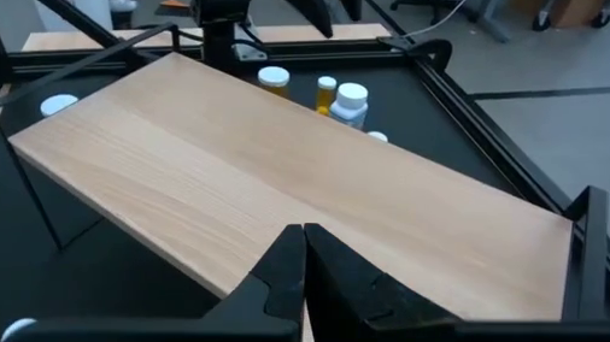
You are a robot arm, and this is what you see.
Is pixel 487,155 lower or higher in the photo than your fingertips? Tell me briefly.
In the photo, pixel 487,155 appears higher than the fingertips.
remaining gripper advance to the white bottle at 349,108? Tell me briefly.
421 mm along the approach axis.
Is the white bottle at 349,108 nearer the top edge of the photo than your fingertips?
Yes.
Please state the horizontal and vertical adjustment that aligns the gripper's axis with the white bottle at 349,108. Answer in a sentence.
Shift 103 mm right and 48 mm down.
